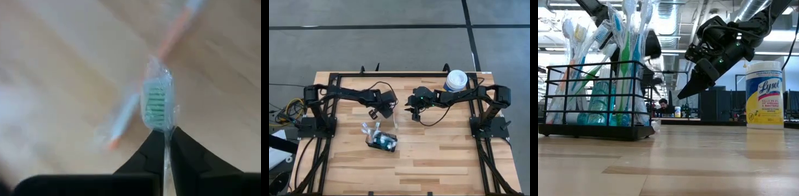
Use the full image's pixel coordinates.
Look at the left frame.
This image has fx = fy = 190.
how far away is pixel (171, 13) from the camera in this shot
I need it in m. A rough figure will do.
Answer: 0.10 m
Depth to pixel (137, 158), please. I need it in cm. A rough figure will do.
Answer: 7 cm
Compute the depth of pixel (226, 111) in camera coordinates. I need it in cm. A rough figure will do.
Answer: 10 cm
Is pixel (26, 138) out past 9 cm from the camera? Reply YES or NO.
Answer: YES
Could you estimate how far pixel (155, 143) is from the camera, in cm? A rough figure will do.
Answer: 8 cm
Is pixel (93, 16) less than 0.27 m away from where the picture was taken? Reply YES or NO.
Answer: YES
